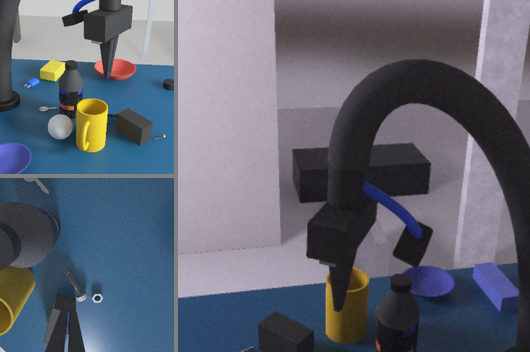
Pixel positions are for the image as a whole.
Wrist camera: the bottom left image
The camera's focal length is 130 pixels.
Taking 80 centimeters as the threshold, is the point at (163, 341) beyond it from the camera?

no

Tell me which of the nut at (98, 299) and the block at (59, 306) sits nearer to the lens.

the block

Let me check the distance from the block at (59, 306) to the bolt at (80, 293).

about 5 centimeters

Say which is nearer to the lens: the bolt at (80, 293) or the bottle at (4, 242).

the bottle

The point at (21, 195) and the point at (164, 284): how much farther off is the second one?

about 8 centimeters

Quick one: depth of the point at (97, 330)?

about 30 centimeters

